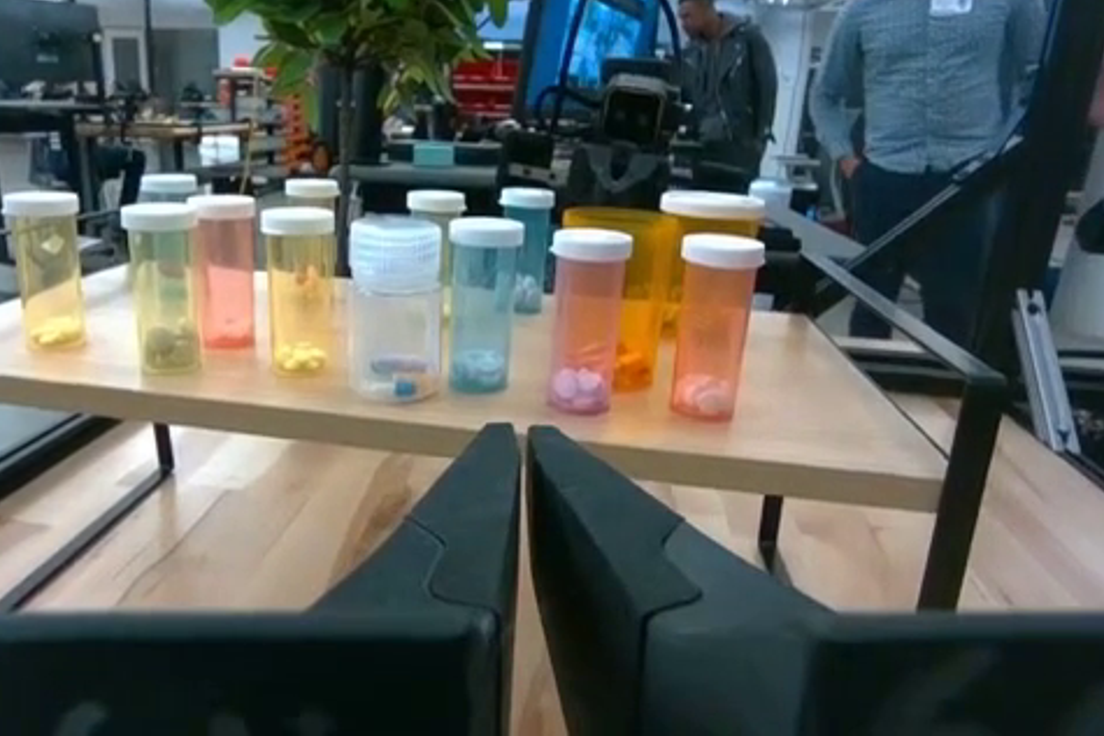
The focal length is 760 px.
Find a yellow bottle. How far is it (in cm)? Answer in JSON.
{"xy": [42, 268], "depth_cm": 30.1}
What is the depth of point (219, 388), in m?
0.282
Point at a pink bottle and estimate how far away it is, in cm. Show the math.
Pixel: (591, 319)
Edge pixels: (569, 413), (594, 228)
Apparent span = √((594 - 569)² + (413 - 228)²) = 187 px
Physical span ≈ 6.6 cm
Distance = focal length · physical span / apparent span = 760 · 6.6 / 187 = 26.8 cm
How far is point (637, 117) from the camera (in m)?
0.535
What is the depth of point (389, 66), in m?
0.664
